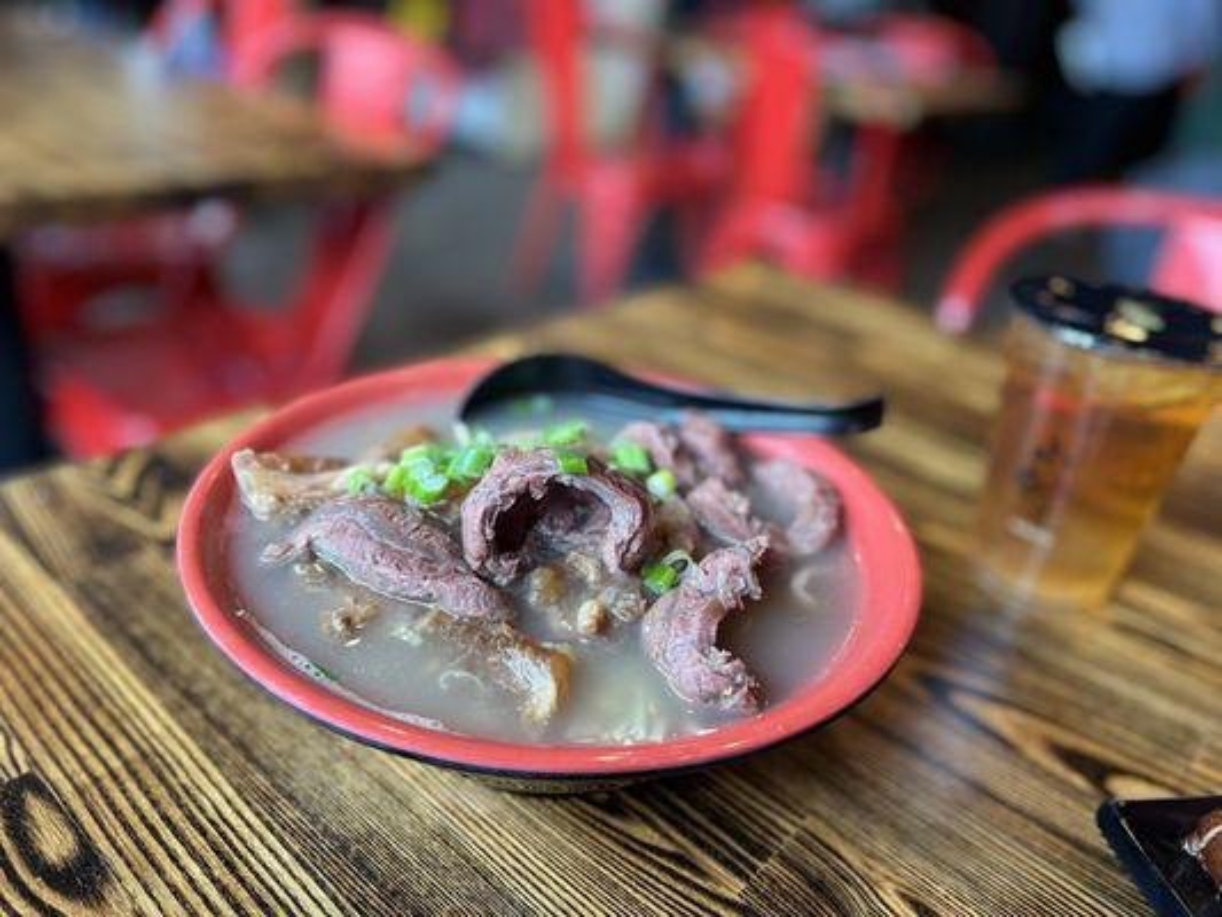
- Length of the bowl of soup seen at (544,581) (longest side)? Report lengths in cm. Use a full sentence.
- Based on the photo, the length of the bowl of soup seen at (544,581) is estimated at 22.8 centimetres.
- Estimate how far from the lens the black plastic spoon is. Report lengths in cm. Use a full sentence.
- The scene depth at the black plastic spoon is 56.8 centimetres.
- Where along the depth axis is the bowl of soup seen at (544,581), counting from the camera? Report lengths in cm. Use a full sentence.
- The scene depth at the bowl of soup seen at (544,581) is 46.6 centimetres.
